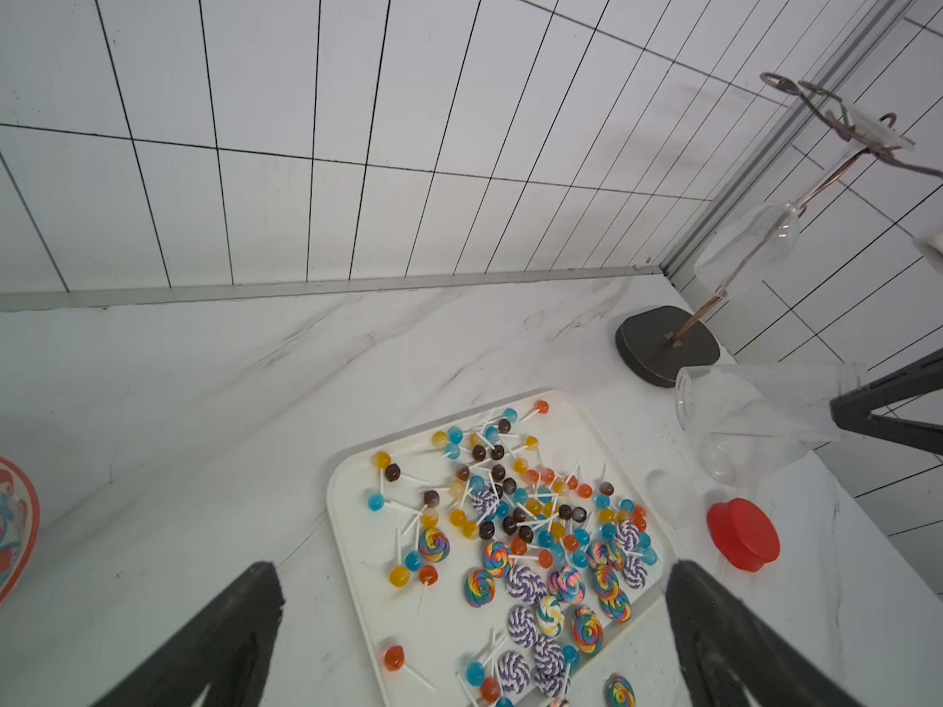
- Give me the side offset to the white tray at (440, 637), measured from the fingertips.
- Left: 2.0 cm.
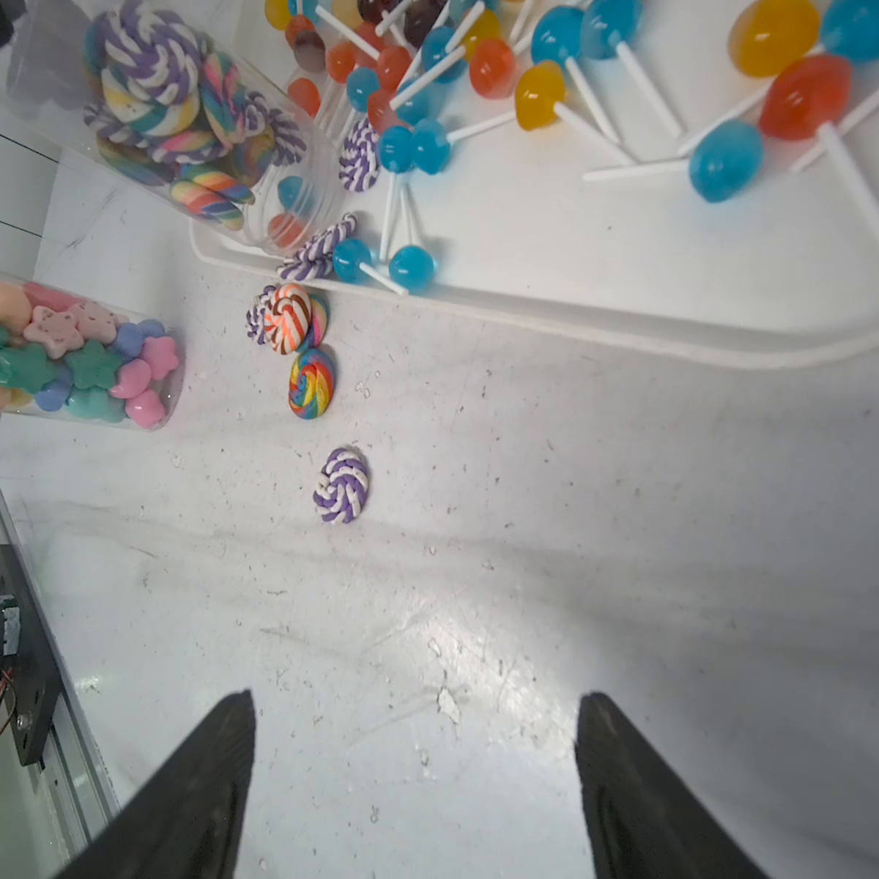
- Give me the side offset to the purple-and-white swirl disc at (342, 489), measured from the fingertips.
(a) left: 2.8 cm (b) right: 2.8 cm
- (a)
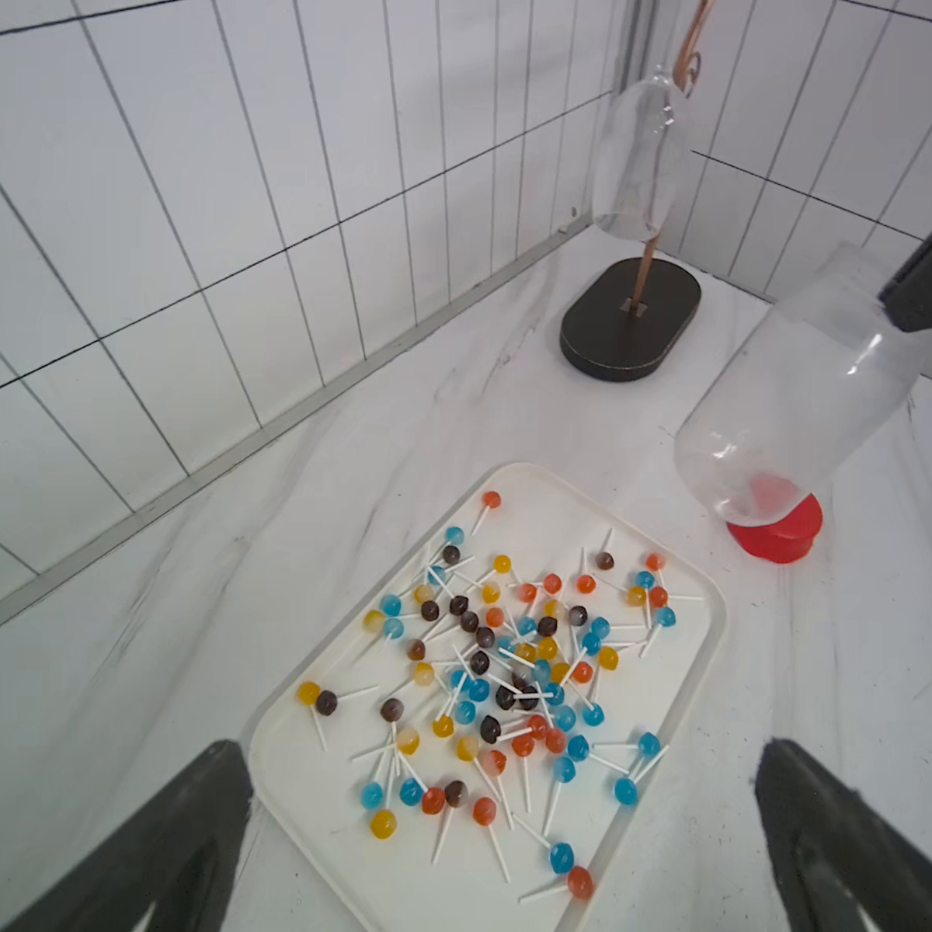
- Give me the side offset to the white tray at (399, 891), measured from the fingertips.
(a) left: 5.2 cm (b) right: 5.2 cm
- (a)
